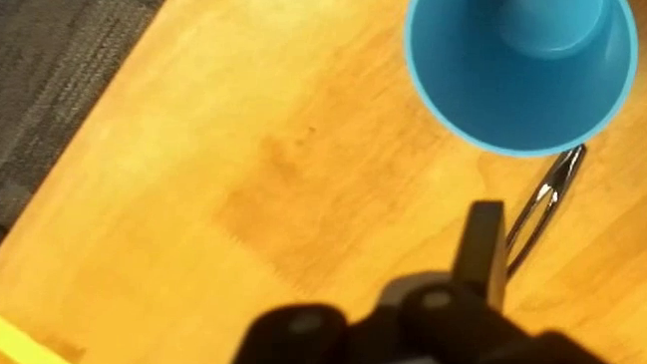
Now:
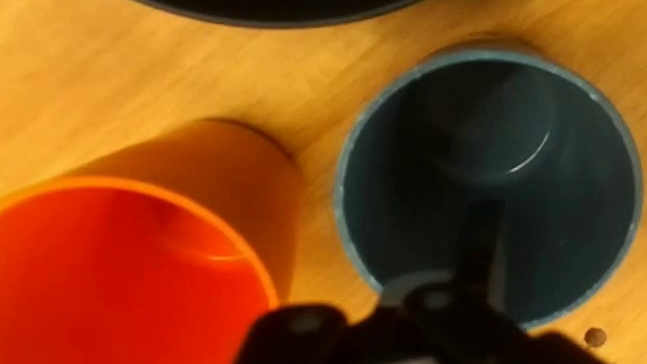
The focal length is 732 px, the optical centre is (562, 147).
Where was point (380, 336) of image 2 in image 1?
on the gripper
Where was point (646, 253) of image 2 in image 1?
out of view
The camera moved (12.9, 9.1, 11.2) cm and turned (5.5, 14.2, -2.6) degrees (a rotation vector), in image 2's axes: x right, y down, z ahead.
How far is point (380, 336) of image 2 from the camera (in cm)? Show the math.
Same point in image 1: it moves with the camera, so can't triangulate
Estimated depth ≈ 11.3 cm
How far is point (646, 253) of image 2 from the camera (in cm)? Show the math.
Same point in image 1: out of view, so can't triangulate
Estimated depth ≈ 28.7 cm
